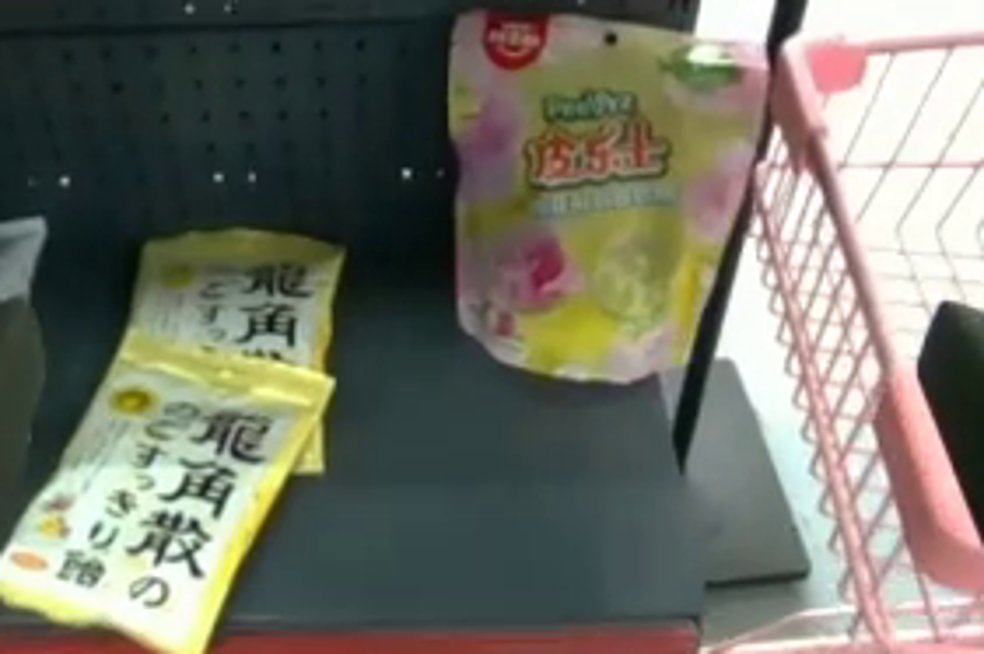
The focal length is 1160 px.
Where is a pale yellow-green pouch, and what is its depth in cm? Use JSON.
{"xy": [597, 190], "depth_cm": 63.1}
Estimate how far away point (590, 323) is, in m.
0.663
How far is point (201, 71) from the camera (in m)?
0.672
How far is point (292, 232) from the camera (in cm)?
76.3
